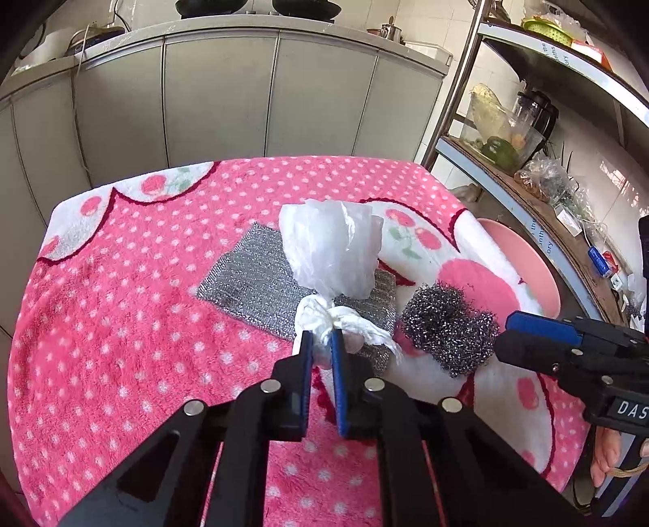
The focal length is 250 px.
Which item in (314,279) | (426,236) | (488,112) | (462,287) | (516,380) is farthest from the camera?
(488,112)

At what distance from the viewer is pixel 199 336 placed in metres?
0.136

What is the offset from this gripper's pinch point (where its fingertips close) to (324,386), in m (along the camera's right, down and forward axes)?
(0.001, 0.029, 0.002)

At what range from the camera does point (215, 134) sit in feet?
2.510

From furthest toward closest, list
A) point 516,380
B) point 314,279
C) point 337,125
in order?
point 337,125 > point 516,380 > point 314,279

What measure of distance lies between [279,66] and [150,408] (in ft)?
3.178

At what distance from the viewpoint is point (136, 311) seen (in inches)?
5.28

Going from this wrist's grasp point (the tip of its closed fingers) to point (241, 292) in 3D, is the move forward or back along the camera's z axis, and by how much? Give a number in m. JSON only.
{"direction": "forward", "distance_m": 0.023}

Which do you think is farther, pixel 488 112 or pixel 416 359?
pixel 488 112

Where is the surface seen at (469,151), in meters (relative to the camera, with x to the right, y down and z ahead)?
(0.366, -0.309, 0.488)

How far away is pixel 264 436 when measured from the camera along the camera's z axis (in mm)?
60

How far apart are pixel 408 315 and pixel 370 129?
3.509ft

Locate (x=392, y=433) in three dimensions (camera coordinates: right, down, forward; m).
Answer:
(0.019, 0.044, 0.058)

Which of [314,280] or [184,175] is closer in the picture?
[314,280]

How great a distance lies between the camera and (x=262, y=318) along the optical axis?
5.76 inches

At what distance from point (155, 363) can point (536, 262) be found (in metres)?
0.573

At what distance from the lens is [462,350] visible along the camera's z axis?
13.6 centimetres

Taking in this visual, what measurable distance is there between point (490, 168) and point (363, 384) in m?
0.597

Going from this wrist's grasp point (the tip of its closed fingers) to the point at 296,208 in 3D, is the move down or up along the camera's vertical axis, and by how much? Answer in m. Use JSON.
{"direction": "up", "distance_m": 0.070}

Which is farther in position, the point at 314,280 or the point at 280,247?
the point at 280,247

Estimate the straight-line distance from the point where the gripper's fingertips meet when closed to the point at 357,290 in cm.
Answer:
3.4

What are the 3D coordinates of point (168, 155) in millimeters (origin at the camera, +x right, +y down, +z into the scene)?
(-586, -457, 738)

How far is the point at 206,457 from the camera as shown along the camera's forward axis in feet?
0.177

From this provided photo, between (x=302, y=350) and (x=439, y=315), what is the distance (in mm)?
89

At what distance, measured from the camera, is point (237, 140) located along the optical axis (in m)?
0.820

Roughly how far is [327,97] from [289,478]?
1.056 meters

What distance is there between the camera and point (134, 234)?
172mm
